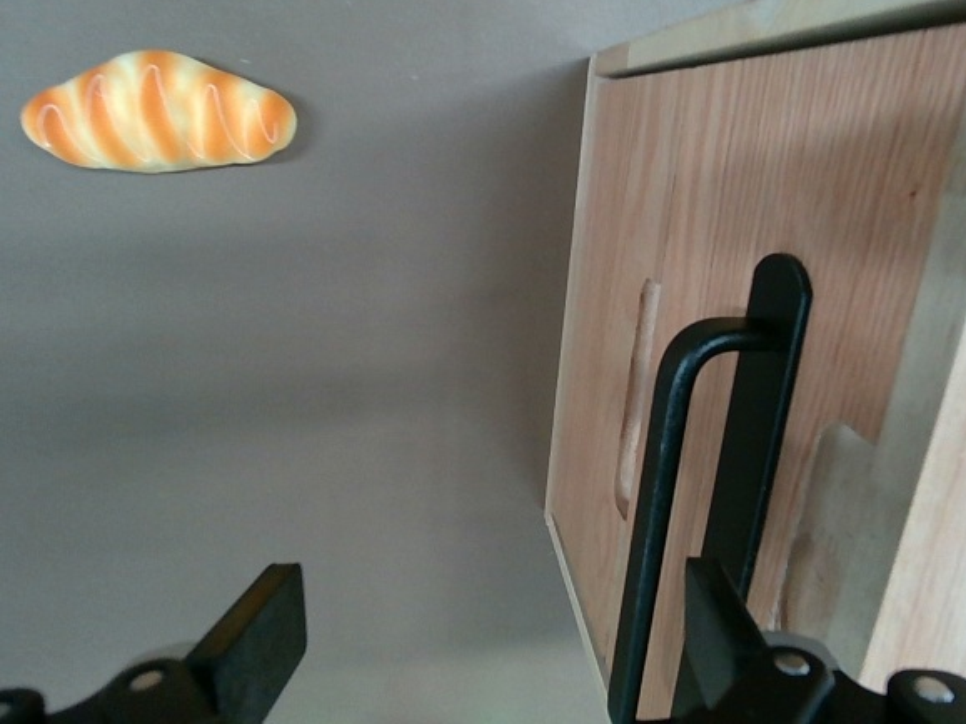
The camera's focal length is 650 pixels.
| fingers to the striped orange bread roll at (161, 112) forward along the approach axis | 20.6 centimeters |
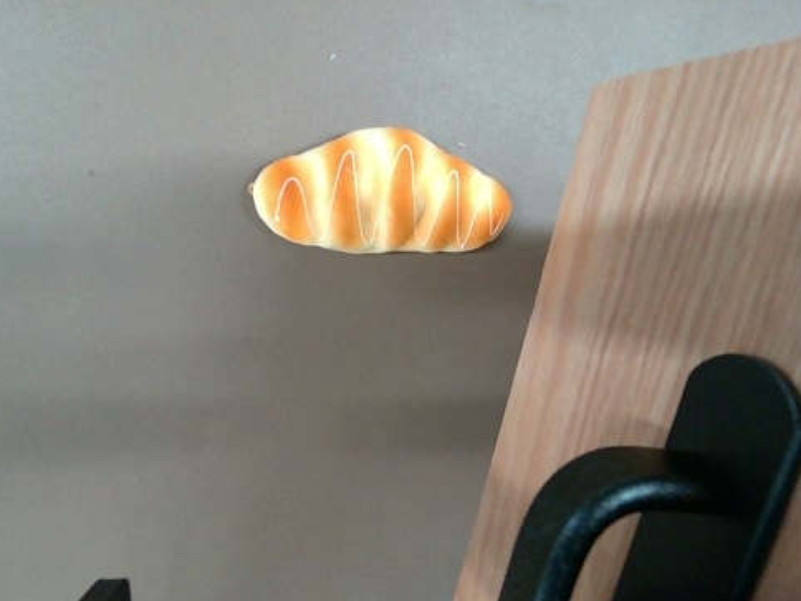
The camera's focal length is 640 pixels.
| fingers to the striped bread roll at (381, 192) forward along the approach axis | 16.8 centimeters |
